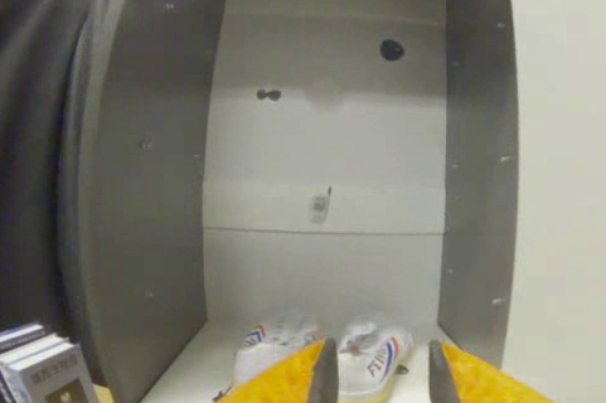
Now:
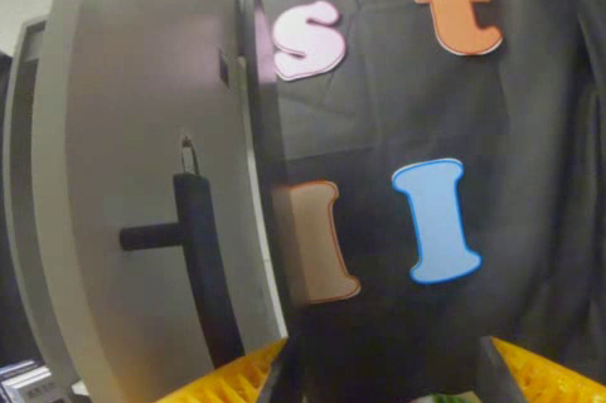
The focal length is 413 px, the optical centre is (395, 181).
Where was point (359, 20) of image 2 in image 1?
out of view
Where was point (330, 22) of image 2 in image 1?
out of view
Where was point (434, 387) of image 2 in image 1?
hidden
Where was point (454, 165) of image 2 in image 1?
out of view
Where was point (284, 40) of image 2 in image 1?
out of view
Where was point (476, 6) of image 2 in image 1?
out of view
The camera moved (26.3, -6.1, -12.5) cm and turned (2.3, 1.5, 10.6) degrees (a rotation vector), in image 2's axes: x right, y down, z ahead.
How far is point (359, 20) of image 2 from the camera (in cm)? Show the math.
In image 1: out of view, so can't triangulate
Depth by eye: about 93.5 cm
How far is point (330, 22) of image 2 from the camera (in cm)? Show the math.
In image 1: out of view, so can't triangulate
Depth by eye: about 93.3 cm
